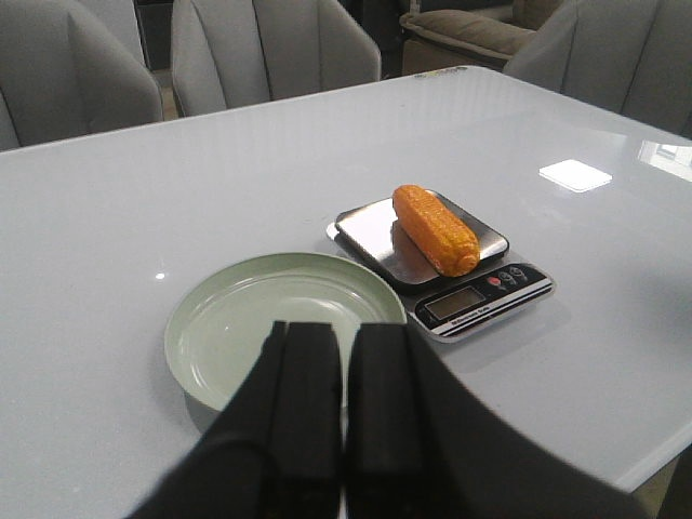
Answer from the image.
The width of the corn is 0.045 metres.
